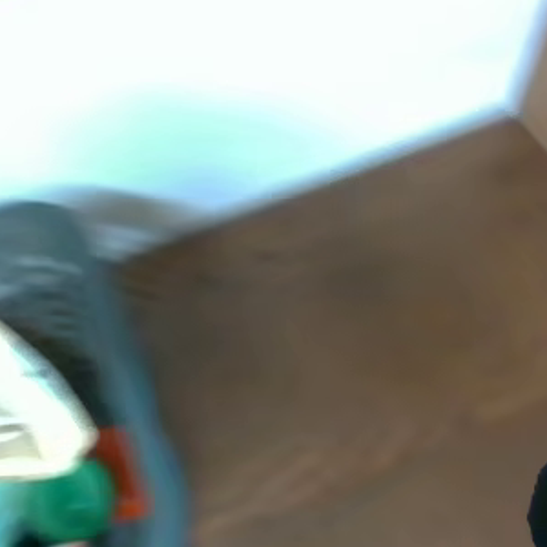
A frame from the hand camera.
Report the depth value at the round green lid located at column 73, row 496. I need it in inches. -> 18.5 inches
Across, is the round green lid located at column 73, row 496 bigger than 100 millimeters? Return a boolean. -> False
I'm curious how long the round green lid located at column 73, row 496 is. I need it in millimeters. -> 74 millimeters
